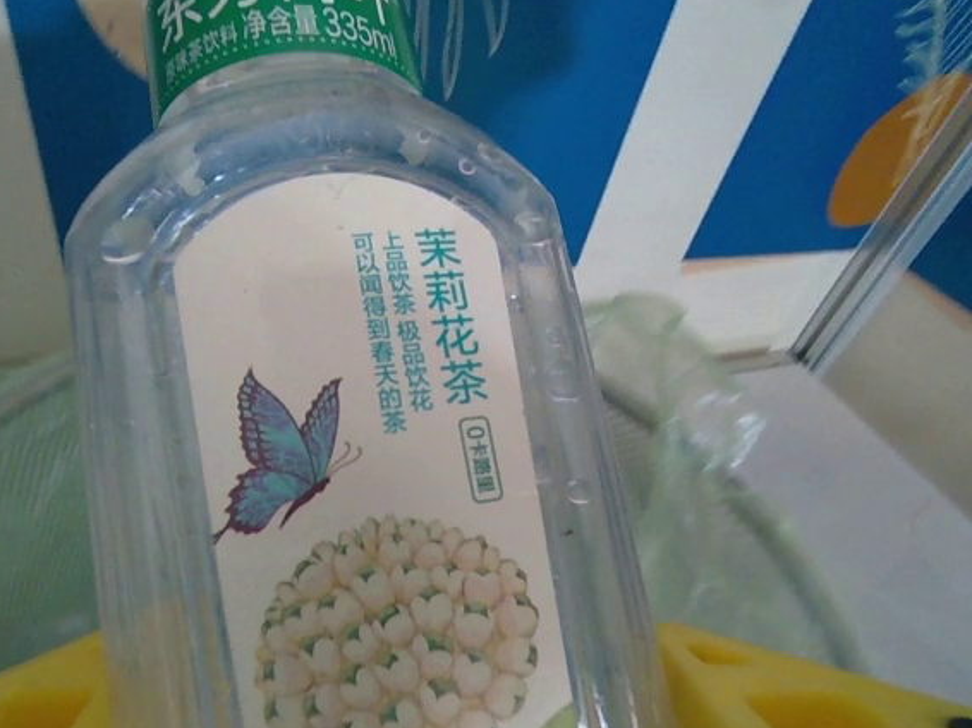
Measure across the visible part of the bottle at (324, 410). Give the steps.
Physical size ≈ 5.2 cm
Endpoints: (84, 435), (595, 382)
Size in pixels = √((595 - 84)² + (435 - 382)²) = 514 px
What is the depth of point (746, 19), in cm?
49.7
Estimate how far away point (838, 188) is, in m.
0.671
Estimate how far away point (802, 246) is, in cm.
71.6
